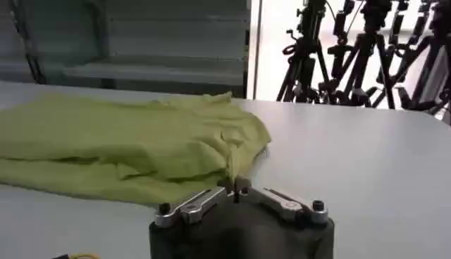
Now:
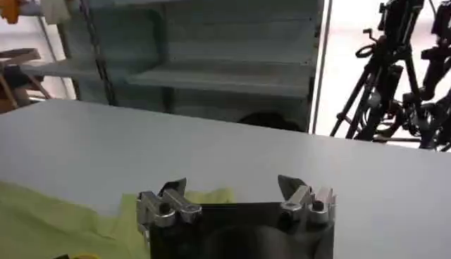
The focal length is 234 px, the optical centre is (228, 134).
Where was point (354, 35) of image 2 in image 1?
[281, 36]
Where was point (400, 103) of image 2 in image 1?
[317, 90]
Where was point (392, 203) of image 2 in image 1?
[296, 131]
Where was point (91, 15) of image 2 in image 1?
[17, 0]
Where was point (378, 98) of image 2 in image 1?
[299, 87]
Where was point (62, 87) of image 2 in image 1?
out of view
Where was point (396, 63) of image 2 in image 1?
[310, 56]
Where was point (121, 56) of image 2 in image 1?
[56, 48]
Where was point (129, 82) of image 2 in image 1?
[66, 75]
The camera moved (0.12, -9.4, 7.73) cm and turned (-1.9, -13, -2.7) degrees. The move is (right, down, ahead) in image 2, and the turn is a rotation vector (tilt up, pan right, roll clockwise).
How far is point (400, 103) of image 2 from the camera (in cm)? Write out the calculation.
In image 1: (317, 90)
Lens distortion: small
Corrected for the turn = (317, 90) rotated by (1.9, 13, 2.7) degrees = (388, 82)
Disparity in y = 82 − 103 = -21 px
Pixels from centre = 82 − 134 = -52 px
Depth = (focal length × move down − pixels from centre × move ahead) ÷ disparity = (234 × (-9.4) − (-52) × 7.73) ÷ (-21) = (-2199.6 − (-401.96)) ÷ (-21) = -1797.64 ÷ (-21) = 85.6 cm
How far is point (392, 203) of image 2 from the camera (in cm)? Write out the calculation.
In image 1: (296, 131)
Lens distortion: small
Corrected for the turn = (296, 131) rotated by (1.9, 13, 2.7) degrees = (359, 127)
Disparity in y = 127 − 203 = -76 px
Pixels from centre = 127 − 134 = -7 px
Depth = (focal length × move down − pixels from centre × move ahead) ÷ disparity = (234 × (-9.4) − (-7) × 7.73) ÷ (-76) = (-2199.6 − (-54.11)) ÷ (-76) = -2145.49 ÷ (-76) = 28.2 cm
